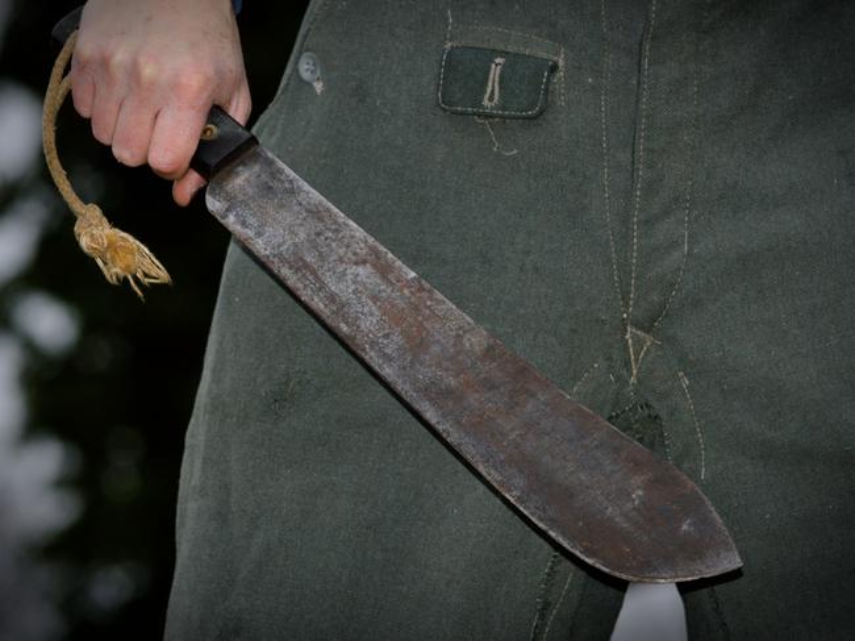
The longest side of the machete is approximately 46.4 cm.
The longest side of the machete handle @ (216, 125) is approximately 12.8 cm.
In reality, the machete handle @ (216, 125) is 3.6 cm wide.
Seen from the camera, the machete handle @ (216, 125) lies at a depth of 80.8 cm.
The segment joining the knotted cord @ (90, 216) and the machete @ (464, 374) has a length of 25.3 cm.
